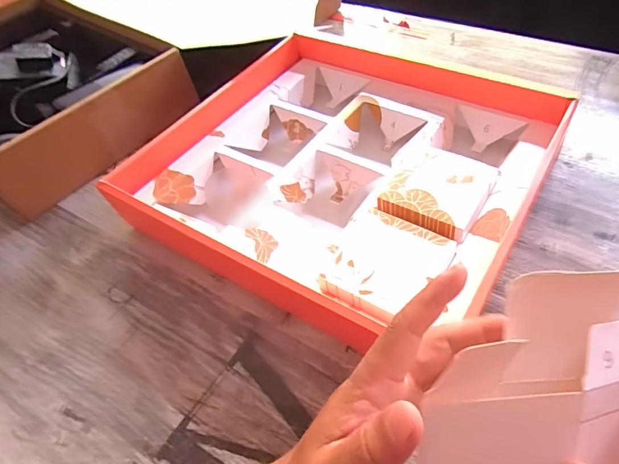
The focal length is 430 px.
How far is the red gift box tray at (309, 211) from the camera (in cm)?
45.6
